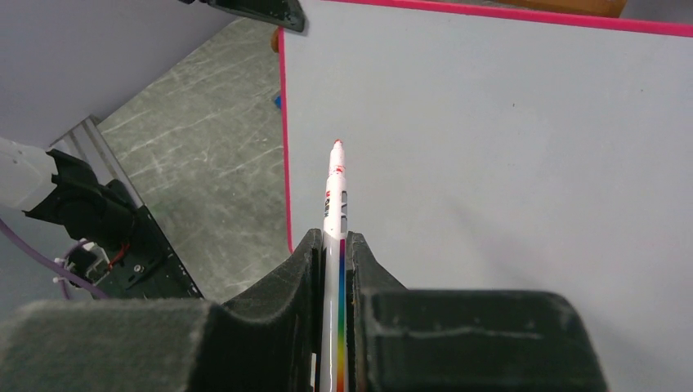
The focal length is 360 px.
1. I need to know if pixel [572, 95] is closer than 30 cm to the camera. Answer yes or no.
Yes.
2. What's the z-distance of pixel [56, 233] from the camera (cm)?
58.0 cm.
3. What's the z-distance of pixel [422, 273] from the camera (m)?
0.364 m.
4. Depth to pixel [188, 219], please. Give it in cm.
53.8 cm.
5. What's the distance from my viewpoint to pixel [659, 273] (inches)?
10.3 in.
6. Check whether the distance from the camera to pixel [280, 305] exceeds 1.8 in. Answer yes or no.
Yes.
